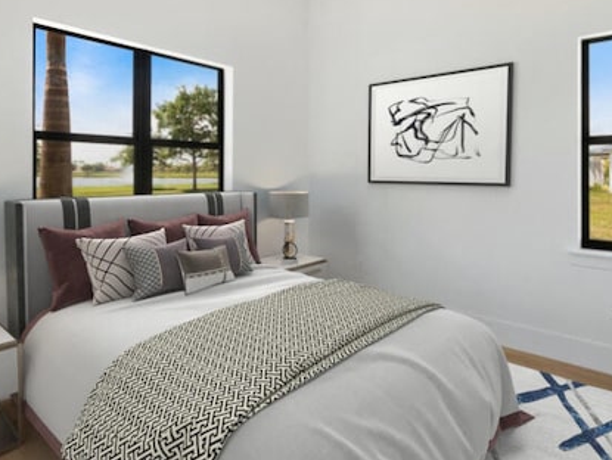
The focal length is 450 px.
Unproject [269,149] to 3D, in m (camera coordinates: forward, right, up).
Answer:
(4.00, -0.32, 0.73)

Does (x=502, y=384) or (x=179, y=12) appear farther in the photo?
(x=179, y=12)

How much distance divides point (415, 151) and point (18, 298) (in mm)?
2795

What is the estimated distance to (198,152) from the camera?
368cm

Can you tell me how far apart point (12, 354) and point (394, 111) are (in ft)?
9.69

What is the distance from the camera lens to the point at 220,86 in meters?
3.75

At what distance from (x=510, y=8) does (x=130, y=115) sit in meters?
2.82

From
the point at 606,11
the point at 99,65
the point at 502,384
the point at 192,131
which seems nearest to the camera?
the point at 502,384

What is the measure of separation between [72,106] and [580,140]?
330cm

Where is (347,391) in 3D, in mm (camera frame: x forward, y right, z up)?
(1478, 135, -507)

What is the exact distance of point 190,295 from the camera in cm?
250

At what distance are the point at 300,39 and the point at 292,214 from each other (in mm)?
1740

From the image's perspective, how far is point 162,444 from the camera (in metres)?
1.33

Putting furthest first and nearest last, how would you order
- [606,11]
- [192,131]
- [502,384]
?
[192,131], [606,11], [502,384]

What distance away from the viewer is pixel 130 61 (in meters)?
3.21

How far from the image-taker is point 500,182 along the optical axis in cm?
310

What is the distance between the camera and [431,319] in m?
2.06

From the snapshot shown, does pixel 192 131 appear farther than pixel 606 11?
Yes

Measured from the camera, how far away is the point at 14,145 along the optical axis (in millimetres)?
2593

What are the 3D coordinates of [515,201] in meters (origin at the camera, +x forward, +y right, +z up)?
(3.08, 1.48, 0.21)

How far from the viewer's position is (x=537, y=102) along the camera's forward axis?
290cm

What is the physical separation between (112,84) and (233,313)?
2.02 m

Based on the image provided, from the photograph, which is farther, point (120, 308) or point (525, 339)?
point (525, 339)
